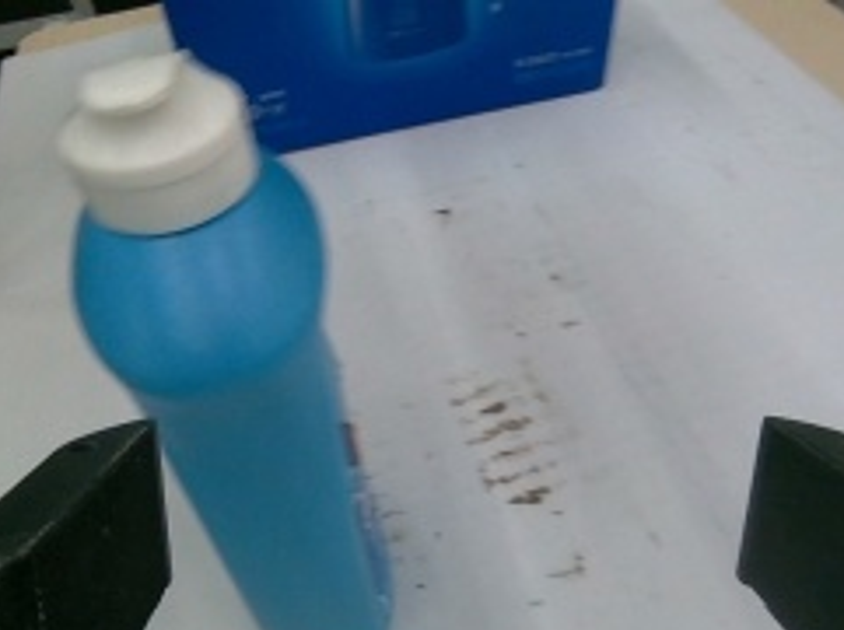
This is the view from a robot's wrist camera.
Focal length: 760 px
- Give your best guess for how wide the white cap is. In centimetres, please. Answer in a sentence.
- From the image, the width of the white cap is estimated at 3.0 centimetres.
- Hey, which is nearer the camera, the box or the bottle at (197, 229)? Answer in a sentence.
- The nearer to the camera, of the box and the bottle at (197, 229), is the bottle.
